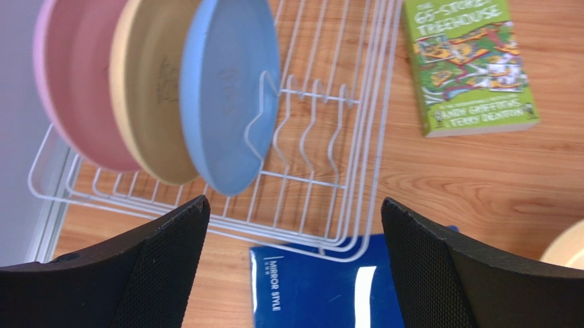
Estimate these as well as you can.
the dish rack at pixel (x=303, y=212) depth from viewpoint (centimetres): 36.2
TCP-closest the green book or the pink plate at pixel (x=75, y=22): pink plate
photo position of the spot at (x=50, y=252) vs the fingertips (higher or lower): lower
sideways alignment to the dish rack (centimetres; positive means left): -0.8
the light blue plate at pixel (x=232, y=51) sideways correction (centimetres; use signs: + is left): +6.2
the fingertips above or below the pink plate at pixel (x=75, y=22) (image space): below
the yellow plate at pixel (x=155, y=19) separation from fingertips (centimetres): 20.4
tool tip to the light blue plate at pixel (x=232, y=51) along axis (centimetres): 18.4
